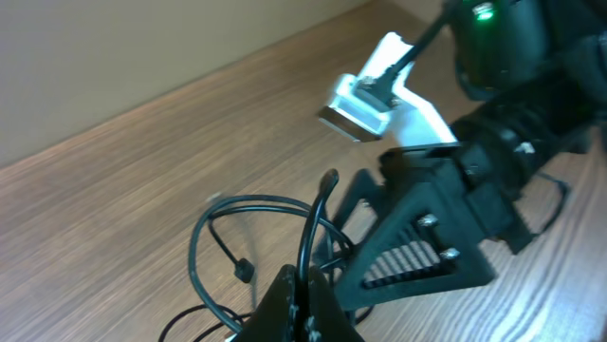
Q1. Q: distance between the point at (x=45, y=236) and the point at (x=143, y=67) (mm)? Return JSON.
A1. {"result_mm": 268}

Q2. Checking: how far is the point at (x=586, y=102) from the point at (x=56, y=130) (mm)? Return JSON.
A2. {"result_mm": 579}

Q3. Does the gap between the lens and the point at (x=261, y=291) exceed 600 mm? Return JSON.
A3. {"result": false}

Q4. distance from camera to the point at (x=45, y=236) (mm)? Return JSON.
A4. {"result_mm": 379}

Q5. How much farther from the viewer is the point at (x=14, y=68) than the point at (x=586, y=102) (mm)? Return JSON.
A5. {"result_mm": 190}

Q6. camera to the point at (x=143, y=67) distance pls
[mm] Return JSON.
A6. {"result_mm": 472}

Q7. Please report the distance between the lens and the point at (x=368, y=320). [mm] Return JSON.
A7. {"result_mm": 384}

